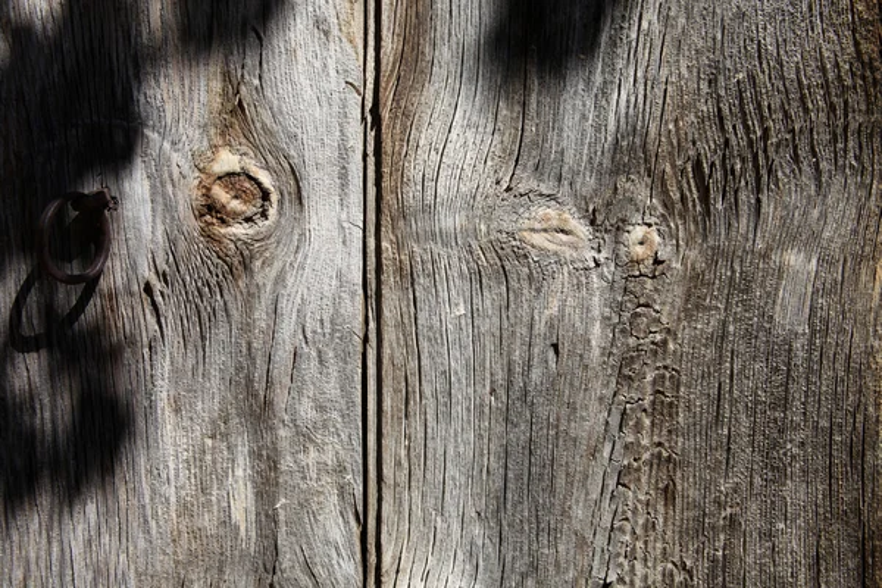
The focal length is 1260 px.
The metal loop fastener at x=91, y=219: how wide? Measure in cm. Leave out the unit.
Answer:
4.0
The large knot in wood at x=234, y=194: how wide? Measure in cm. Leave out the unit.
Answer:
4.6
